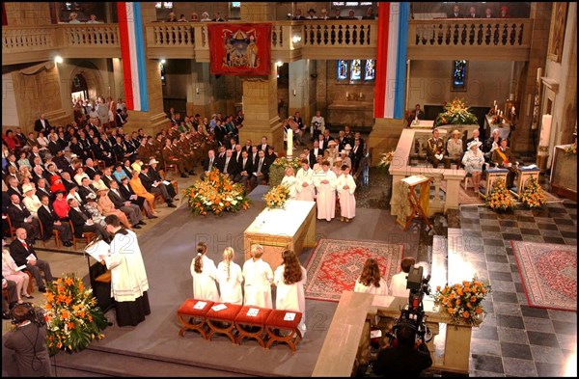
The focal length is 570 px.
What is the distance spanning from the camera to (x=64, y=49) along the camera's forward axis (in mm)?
19875

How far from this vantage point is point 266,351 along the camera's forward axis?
757 cm

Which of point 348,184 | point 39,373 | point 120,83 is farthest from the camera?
point 120,83

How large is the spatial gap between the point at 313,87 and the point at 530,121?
389 inches

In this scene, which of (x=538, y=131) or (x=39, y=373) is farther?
(x=538, y=131)

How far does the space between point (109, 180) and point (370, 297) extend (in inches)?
302

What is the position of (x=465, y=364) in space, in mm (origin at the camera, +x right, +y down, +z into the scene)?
(2080, 2063, 6676)

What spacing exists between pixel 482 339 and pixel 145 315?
4800 mm

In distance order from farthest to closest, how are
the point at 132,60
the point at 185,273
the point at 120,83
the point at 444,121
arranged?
1. the point at 120,83
2. the point at 132,60
3. the point at 444,121
4. the point at 185,273

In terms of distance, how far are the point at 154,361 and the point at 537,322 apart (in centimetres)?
511

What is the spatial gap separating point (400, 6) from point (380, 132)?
3.72 metres

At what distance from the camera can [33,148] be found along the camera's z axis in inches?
581

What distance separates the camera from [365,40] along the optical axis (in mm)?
17203

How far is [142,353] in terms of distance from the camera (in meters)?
7.59

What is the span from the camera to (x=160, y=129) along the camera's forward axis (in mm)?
20000

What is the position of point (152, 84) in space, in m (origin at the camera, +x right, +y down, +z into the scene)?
(-4.73, -3.65, 19.59)

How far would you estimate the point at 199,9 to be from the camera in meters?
25.6

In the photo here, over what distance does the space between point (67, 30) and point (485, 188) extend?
602 inches

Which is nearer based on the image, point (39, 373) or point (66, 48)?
point (39, 373)

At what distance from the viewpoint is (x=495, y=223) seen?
10.8 m

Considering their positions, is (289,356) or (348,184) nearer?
(289,356)

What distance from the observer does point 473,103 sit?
21.3 m

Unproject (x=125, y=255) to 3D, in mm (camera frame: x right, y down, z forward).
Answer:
(-2285, 917, 7895)
